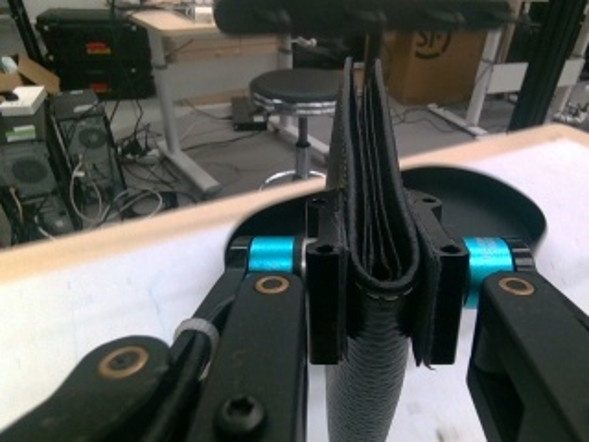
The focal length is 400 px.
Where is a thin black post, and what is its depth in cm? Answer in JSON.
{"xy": [560, 26], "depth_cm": 120.1}
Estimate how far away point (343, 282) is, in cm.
8.5
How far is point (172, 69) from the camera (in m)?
1.637
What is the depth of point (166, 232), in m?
0.368
